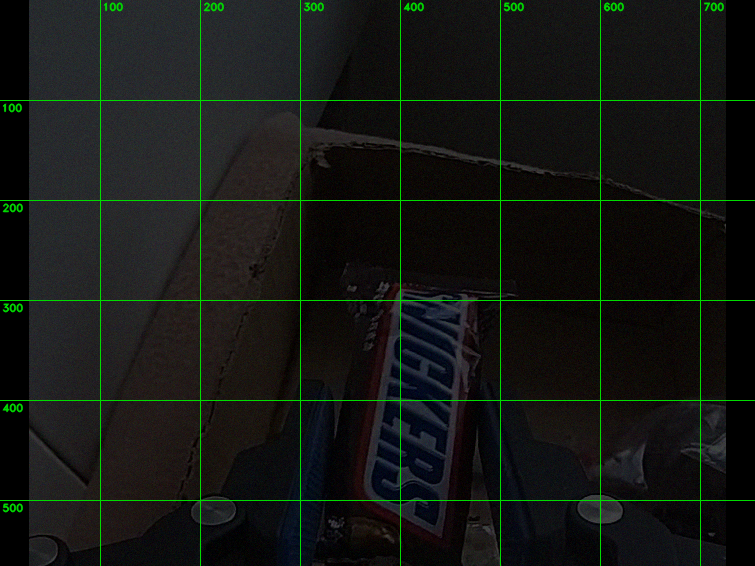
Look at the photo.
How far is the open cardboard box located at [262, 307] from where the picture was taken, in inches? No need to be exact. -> 7 inches
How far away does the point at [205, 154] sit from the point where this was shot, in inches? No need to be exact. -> 10 inches
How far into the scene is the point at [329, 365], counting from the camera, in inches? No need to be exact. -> 8 inches
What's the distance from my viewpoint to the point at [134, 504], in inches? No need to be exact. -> 7 inches
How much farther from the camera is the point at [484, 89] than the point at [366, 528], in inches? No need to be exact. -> 24 inches
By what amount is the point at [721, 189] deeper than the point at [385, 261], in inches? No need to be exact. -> 20 inches
